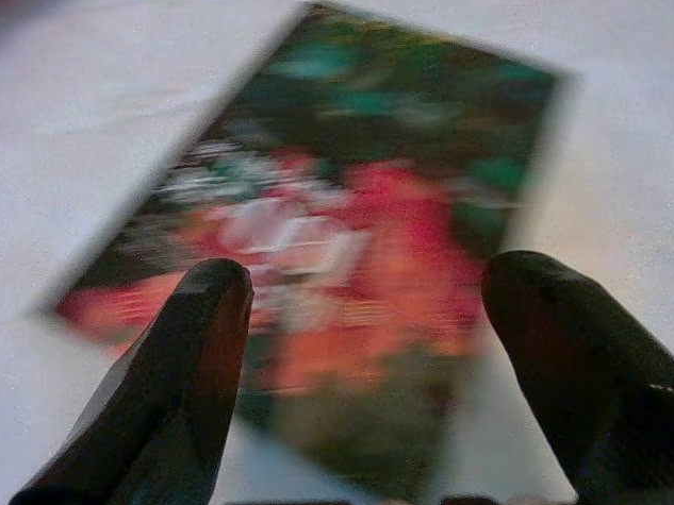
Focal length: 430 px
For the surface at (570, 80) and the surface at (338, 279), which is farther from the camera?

The surface at (570, 80).

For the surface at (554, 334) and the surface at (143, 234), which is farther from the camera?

The surface at (143, 234).

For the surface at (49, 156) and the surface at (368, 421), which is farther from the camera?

The surface at (49, 156).

